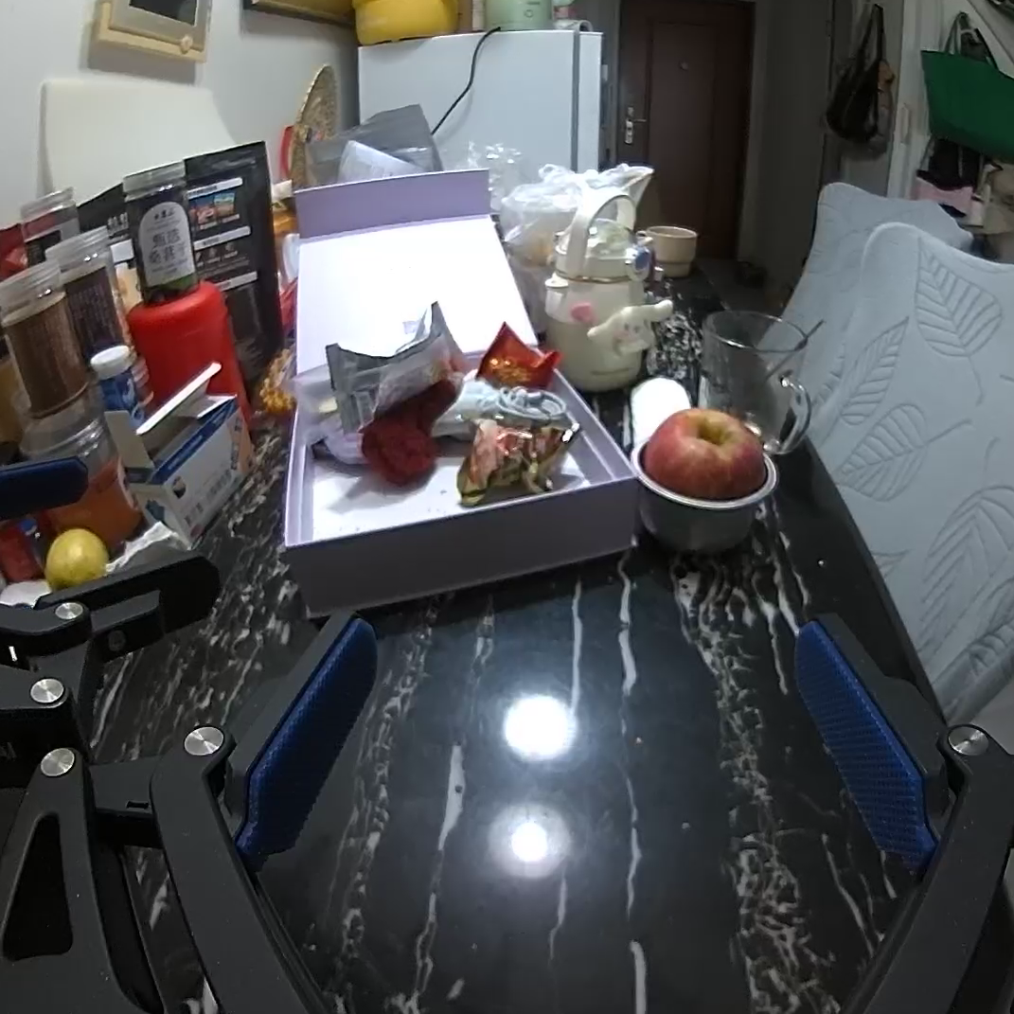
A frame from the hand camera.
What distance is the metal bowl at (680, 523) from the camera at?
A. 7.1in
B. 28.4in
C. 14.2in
C. 14.2in
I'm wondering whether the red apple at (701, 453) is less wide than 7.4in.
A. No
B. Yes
B. Yes
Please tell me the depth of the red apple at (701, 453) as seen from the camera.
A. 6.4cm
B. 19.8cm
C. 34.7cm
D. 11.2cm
C. 34.7cm
